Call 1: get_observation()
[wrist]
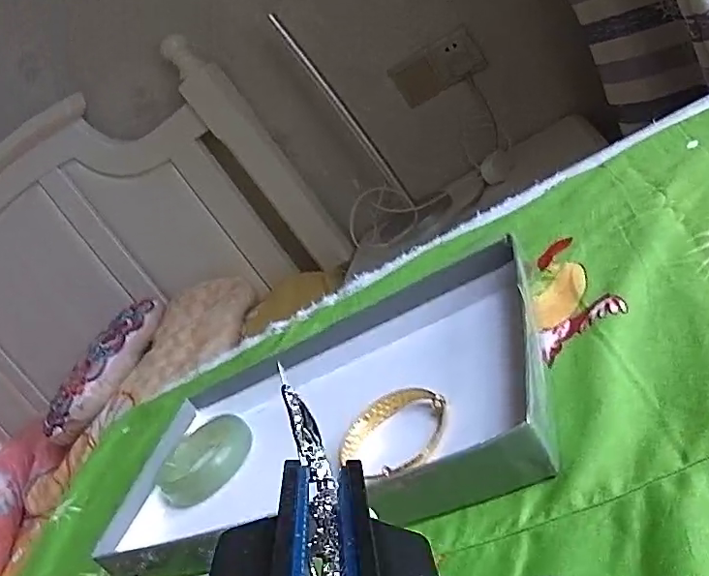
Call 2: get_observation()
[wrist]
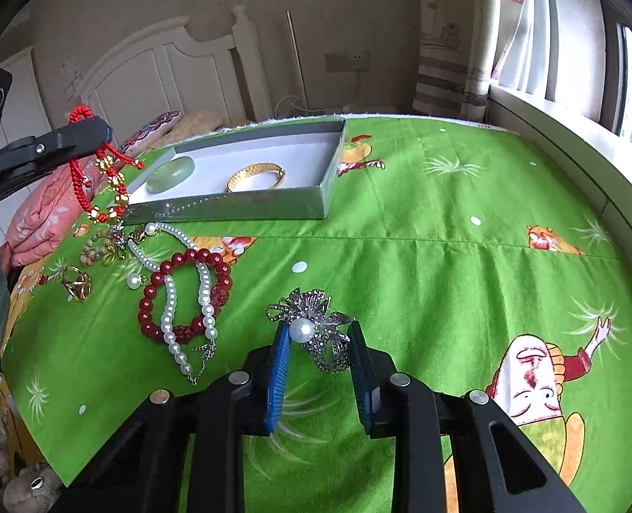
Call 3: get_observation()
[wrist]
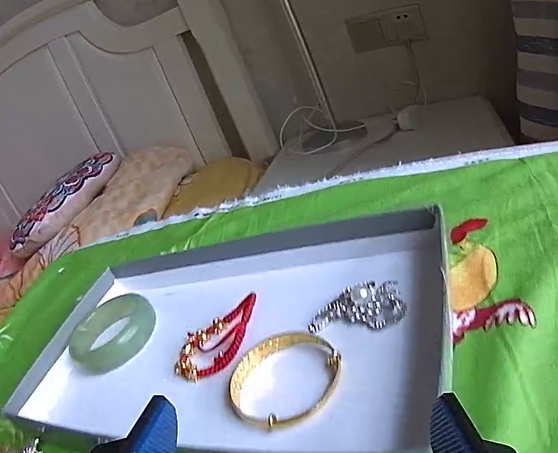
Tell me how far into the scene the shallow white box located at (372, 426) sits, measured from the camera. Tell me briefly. Depth: 18 cm.
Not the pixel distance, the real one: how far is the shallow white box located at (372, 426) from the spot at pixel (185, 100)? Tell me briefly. approx 105 cm
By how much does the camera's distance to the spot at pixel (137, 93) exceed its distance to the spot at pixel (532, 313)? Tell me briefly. 92 cm behind.
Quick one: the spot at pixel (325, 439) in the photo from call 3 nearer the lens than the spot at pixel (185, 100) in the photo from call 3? yes
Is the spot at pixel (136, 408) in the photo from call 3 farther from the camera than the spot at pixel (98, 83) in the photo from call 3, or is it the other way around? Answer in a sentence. The more distant is the spot at pixel (98, 83) in the photo from call 3.
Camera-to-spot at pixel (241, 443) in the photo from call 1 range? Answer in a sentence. The spot at pixel (241, 443) in the photo from call 1 sits about 38 cm away.
